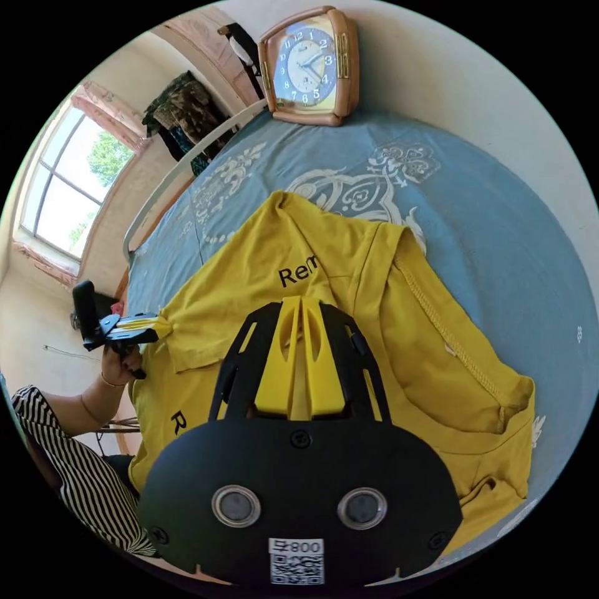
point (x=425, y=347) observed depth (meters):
0.128
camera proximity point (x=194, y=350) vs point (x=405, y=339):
point (x=405, y=339)
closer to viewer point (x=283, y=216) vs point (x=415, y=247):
point (x=415, y=247)
